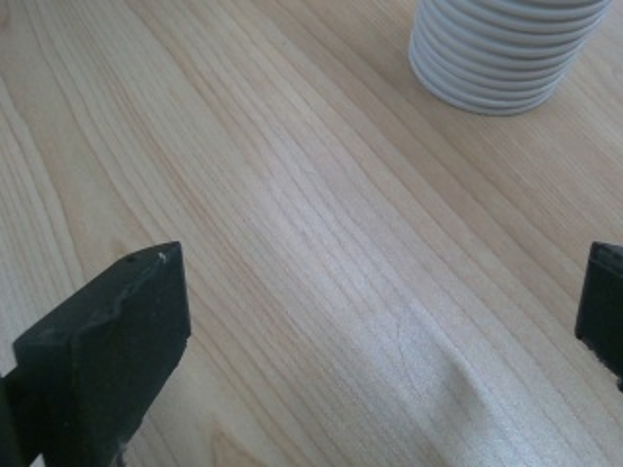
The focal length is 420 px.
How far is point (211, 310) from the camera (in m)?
0.139
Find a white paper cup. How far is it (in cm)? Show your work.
Pixel: (495, 47)
Edges: (409, 57), (573, 57)
Span in the image = 573 - 409 = 164 px
Physical span ~ 6.7 cm
Distance from the camera = focal length * physical span / span in the image = 420 * 6.7 / 164 = 17.2 cm
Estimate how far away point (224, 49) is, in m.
0.198
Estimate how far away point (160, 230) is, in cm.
15.1
